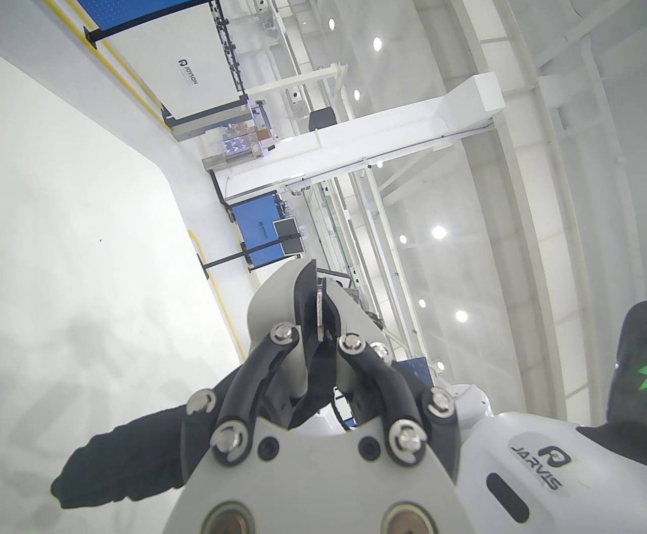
[request] Quick sanity check: the point at x=229, y=68 more than 5ft out from the camera?
[reply] yep
[request] Tell me the distance between the camera and the point at x=249, y=131. (Unit: feet) Reply in plain English.
[reply] I'd estimate 13.6ft.
[request] distance the point at x=168, y=377 and the point at x=111, y=240
(Unit: feet) Reply in plain English.
[reply] It comes to 0.7ft.
[request] camera to the point at x=121, y=53 distance pls
(Unit: feet) Reply in plain English.
[reply] Depth: 6.6ft.
